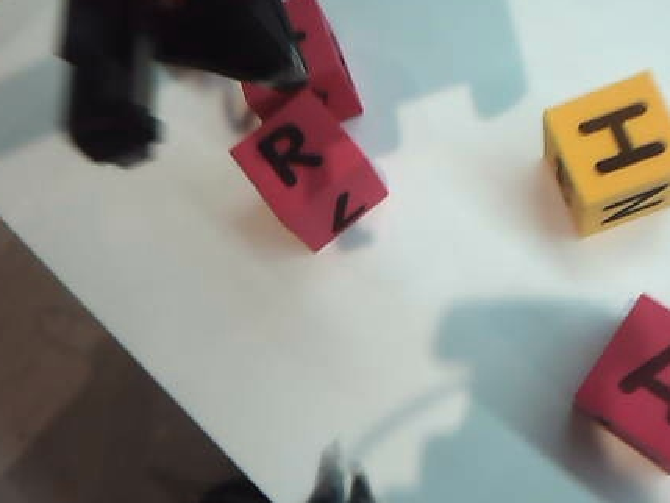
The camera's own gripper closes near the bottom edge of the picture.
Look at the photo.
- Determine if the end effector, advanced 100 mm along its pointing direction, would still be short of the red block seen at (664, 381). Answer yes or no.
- yes
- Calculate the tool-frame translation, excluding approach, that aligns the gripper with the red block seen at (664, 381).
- 4.1 in to the right and 4.7 in down
